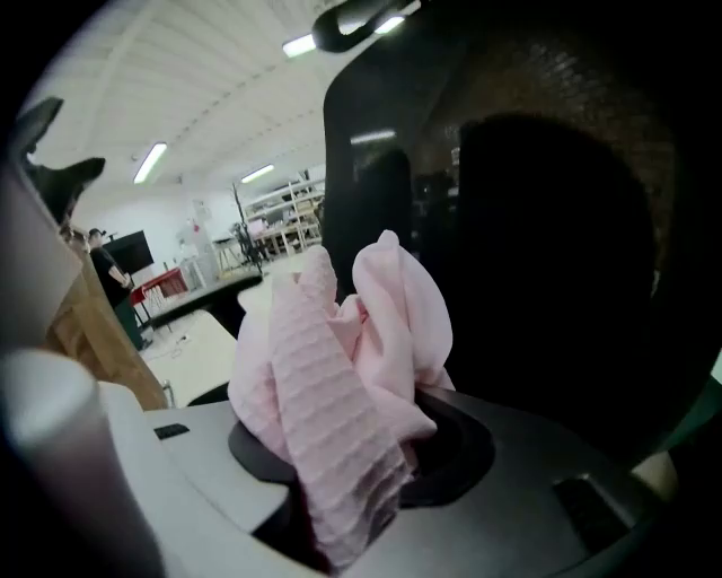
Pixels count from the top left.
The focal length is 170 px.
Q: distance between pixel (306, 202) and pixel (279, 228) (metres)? roughly 1.21 m
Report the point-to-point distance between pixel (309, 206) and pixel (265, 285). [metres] roughly 3.40 m
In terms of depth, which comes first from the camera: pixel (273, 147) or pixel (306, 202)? pixel (273, 147)
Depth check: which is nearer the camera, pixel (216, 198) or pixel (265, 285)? pixel (265, 285)
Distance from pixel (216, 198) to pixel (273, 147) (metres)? roughly 2.07 m
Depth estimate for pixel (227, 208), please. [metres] roughly 3.79 m
